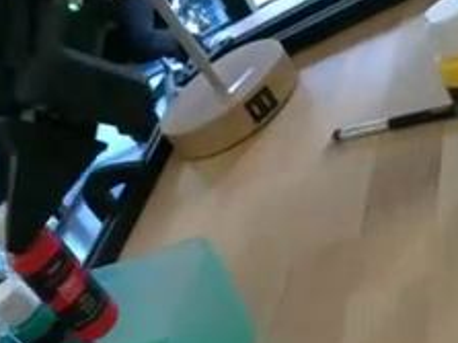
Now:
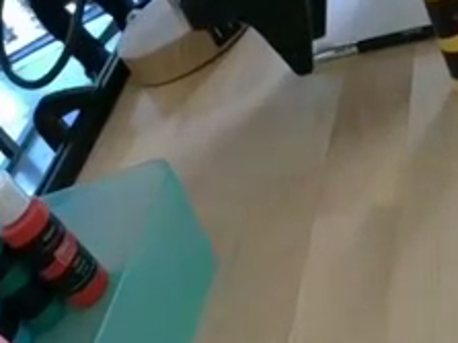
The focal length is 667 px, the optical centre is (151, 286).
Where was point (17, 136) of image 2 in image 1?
[66, 199]
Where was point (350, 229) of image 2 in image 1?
[383, 303]
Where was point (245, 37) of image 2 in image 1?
[281, 114]
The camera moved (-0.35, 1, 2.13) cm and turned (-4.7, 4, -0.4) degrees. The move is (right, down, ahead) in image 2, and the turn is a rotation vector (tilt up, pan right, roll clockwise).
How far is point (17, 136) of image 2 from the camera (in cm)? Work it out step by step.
Match in image 1: (66, 199)
Lens distortion: small
With the camera's turn undone = (66, 199) rotated by (4.7, -4, 0.4) degrees = (17, 140)
Shift in y = 140 - 136 = 4 px, too small to triangulate
Depth: about 316.2 cm
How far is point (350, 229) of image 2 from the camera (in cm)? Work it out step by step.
Match in image 1: (383, 303)
Lens distortion: small
With the camera's turn undone = (383, 303) rotated by (4.7, -4, 0.4) degrees = (332, 250)
Shift in y = 250 - 229 = 21 px
Pixels from centre = 250 - 286 = -36 px
Depth = (focal length * move down - pixels from centre * move ahead) / shift = (667 * 1 - (-36) * 2.13) / 21 = (667 - (-76.68)) / 21 = 743.68 / 21 = 35.4 cm
